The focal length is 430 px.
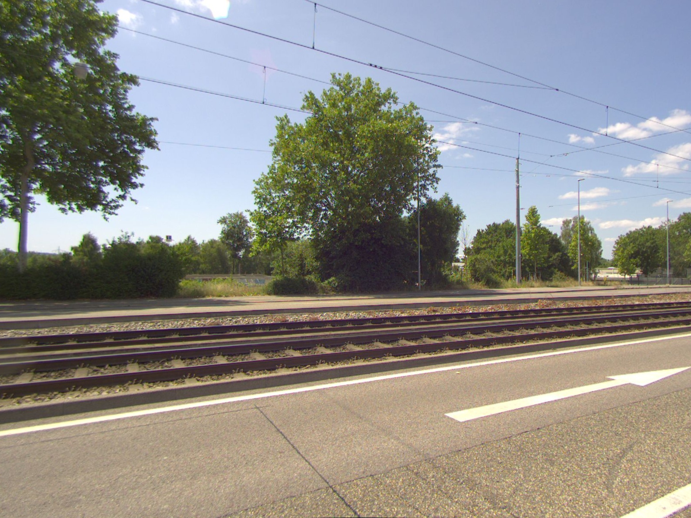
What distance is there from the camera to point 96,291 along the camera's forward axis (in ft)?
71.8

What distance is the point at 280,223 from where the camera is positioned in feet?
91.3

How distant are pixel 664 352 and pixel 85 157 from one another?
23.9m

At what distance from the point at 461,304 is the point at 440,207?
18398 mm

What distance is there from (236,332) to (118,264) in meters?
16.6

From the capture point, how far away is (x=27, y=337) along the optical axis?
354 inches

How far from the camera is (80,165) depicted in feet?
79.7

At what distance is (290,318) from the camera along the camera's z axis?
11.7 metres

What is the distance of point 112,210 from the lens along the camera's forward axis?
82.7 feet

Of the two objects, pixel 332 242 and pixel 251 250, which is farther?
pixel 332 242

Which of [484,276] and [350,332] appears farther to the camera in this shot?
[484,276]

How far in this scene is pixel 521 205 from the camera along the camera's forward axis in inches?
1623

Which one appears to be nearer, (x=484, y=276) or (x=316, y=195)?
(x=316, y=195)

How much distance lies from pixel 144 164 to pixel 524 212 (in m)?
36.5

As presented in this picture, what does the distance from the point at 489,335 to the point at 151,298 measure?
56.6 feet

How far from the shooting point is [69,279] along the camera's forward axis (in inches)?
836

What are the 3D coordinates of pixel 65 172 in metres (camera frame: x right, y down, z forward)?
(-15.21, -4.52, 23.90)

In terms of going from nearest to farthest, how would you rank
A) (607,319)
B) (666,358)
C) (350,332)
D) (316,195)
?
(666,358), (350,332), (607,319), (316,195)

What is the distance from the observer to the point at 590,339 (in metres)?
8.21

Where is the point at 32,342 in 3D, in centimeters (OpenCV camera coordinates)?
(-630, 161, 886)

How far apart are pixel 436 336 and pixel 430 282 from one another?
23.9m

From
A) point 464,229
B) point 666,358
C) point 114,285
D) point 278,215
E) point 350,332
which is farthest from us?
point 464,229

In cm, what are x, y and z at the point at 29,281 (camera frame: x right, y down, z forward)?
(-1484, 103, 2070)
